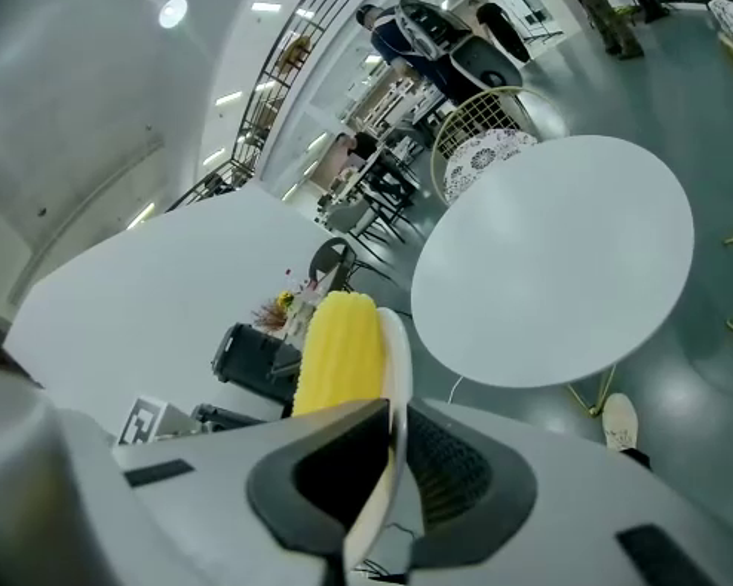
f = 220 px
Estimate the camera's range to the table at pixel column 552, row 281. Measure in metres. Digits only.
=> 0.23
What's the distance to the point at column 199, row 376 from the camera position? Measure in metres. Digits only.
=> 2.04
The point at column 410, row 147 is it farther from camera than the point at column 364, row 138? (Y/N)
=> Y
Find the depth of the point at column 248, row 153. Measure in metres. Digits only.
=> 5.13
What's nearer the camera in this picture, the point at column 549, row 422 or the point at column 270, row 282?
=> point at column 549, row 422
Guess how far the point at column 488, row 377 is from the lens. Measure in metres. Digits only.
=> 0.24
